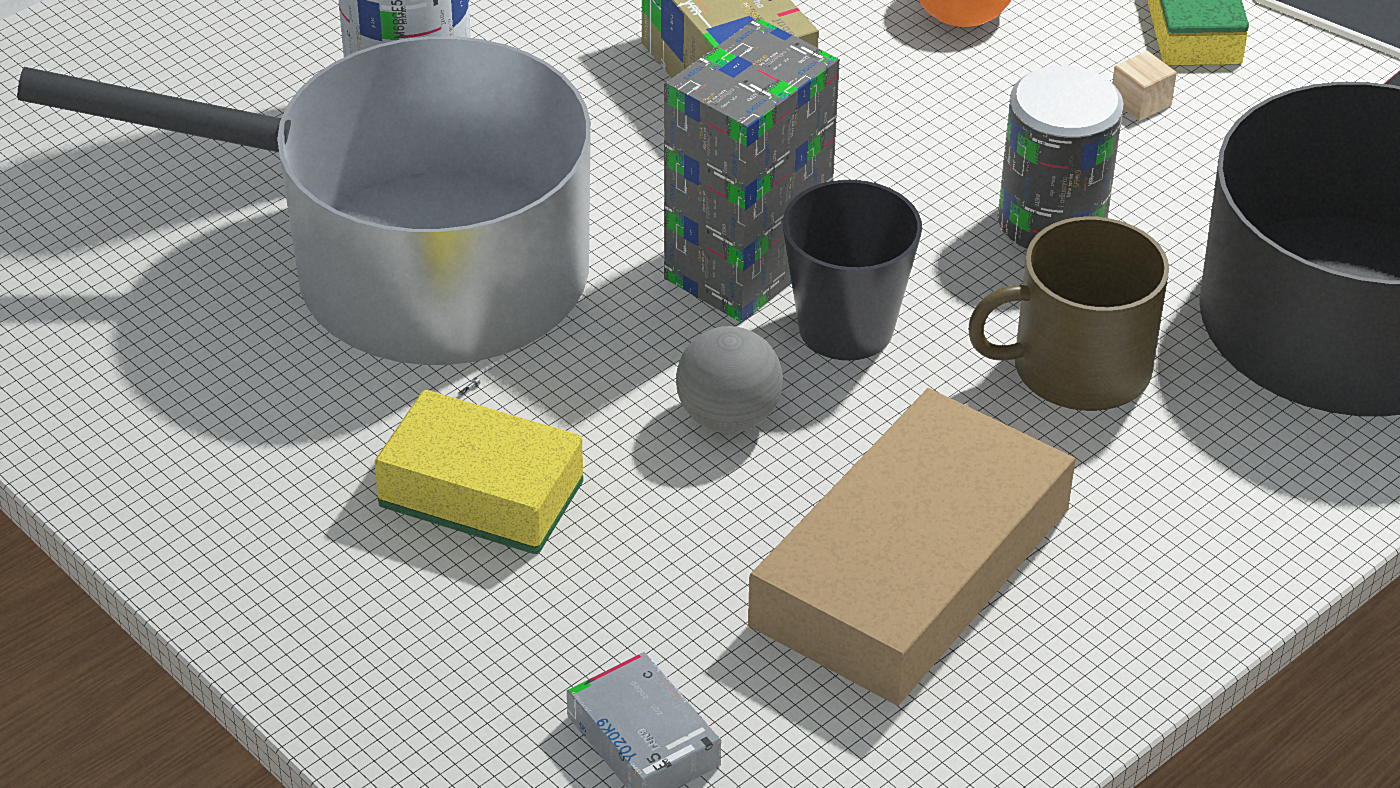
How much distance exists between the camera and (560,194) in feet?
5.995

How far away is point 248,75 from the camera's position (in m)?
2.090

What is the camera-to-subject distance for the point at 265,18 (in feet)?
7.019

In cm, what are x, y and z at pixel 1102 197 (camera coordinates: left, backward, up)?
(-26.7, -193.1, 13.0)

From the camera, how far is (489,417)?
1.782 m

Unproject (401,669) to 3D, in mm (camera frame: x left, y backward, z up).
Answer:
(173, -1688, -160)

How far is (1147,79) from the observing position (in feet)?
6.712

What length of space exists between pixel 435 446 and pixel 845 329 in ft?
0.913

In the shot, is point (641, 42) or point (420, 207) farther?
point (641, 42)

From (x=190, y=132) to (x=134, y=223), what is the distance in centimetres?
13.0

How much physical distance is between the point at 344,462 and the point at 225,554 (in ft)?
0.334

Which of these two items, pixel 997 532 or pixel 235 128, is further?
pixel 235 128

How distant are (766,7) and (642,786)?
0.655 m

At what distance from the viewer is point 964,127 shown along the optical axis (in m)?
2.055

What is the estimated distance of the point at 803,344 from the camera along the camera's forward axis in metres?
1.891

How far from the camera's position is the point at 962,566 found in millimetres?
1688

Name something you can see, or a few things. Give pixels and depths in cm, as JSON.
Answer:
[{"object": "sponge", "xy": [480, 471], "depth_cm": 174.9}, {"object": "box", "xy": [743, 162], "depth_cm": 181.2}]
